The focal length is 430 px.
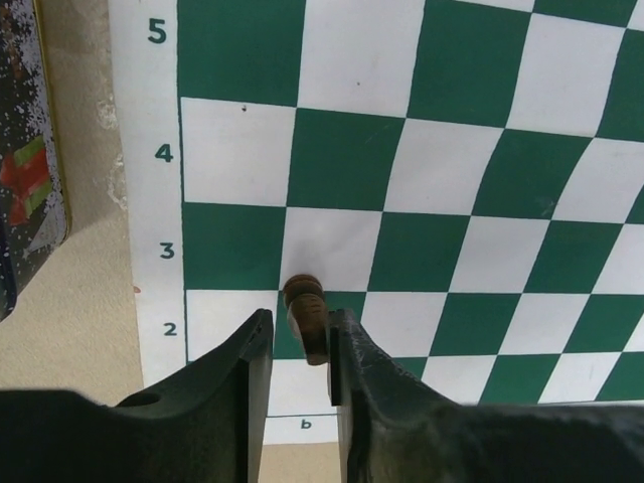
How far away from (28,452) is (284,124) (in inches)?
5.01

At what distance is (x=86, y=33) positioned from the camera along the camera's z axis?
12.7 cm

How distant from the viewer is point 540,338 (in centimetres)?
21.2

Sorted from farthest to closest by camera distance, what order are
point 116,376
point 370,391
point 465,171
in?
point 116,376, point 465,171, point 370,391

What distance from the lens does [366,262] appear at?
176mm

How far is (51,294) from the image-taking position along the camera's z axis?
0.540 ft

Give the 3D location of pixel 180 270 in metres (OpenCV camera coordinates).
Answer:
(-0.054, 0.011, 0.166)

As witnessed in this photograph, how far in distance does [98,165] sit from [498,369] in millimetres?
202

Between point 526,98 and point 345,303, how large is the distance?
10.5 cm

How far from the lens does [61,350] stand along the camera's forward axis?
6.96 inches

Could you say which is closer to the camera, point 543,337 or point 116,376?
point 116,376

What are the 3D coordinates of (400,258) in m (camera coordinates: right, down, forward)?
(0.032, 0.007, 0.177)

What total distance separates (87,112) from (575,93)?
6.59 inches

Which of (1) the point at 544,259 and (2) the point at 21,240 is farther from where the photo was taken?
(1) the point at 544,259

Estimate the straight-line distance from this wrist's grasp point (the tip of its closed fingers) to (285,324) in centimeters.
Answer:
3.9

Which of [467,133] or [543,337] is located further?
[543,337]

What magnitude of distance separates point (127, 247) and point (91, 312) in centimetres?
3.4

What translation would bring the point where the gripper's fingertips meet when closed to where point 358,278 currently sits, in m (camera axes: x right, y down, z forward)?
(0.020, -0.011, 0.031)

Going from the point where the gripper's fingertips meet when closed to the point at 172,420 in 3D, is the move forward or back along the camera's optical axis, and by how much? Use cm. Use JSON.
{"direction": "back", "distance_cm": 9.7}

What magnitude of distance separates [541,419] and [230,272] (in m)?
0.15

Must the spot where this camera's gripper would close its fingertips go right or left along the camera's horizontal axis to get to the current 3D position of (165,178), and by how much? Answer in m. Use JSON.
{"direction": "left", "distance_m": 0.048}

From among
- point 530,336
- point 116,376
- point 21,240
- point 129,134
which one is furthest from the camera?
point 530,336

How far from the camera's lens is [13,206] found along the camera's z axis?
0.373 ft

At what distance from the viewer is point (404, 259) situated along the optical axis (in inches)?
7.00

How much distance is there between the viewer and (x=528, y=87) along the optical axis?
0.15 metres

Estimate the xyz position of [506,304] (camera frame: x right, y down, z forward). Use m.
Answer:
(0.085, 0.029, 0.198)

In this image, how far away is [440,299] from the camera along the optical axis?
191 mm
